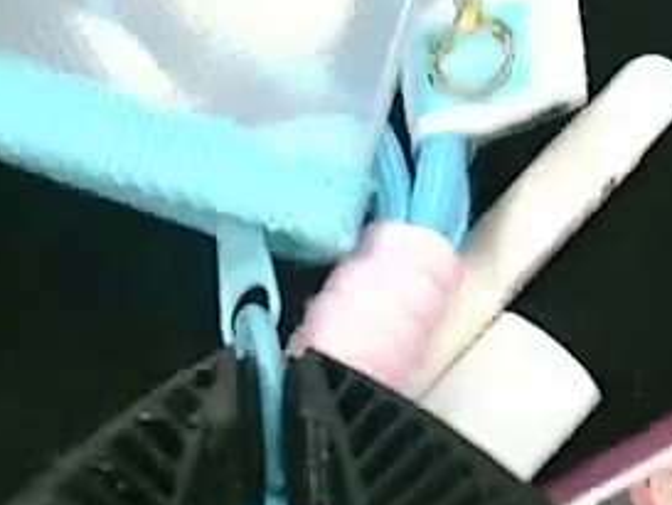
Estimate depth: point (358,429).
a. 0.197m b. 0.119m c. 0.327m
b

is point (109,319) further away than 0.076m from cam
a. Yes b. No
a

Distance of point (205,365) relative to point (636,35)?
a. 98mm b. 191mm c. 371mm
a

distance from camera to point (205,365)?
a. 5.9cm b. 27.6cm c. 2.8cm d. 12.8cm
d

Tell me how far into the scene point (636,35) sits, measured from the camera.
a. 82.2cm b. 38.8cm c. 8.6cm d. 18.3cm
d

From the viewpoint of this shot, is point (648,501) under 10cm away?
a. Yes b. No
b

